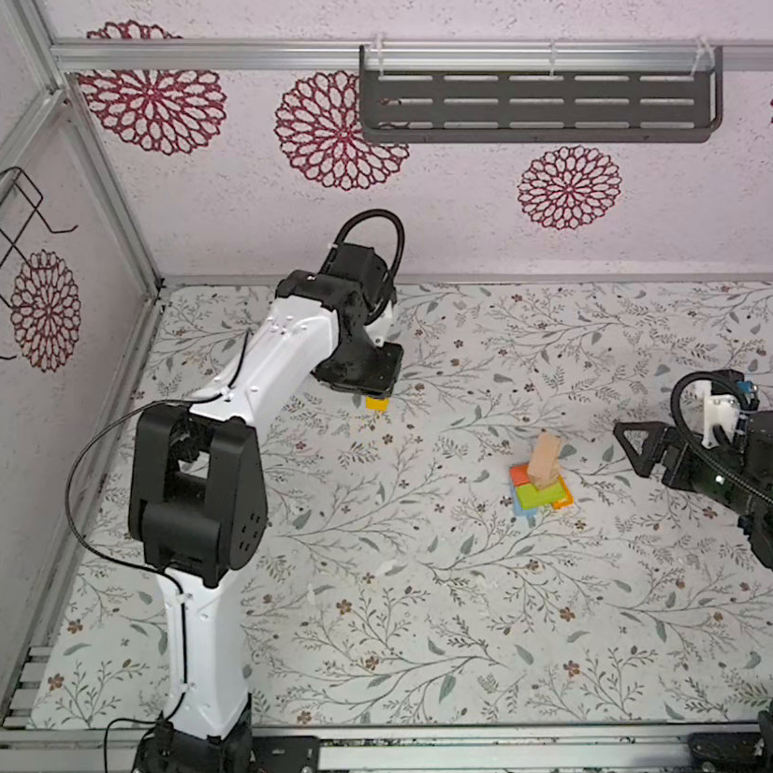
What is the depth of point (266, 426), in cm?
58.2
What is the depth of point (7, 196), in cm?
83.7
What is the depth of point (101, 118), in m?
1.03
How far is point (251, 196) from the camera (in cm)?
114.6
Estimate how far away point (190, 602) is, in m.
0.57
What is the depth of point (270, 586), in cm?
89.1
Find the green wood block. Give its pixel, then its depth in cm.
(531, 497), 94.7 cm
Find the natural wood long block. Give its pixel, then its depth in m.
(544, 465), 0.890 m
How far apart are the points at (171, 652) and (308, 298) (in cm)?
33.9
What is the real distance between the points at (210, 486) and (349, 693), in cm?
41.4
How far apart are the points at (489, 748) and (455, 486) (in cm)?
32.8
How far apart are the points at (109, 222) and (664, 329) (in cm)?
93.7
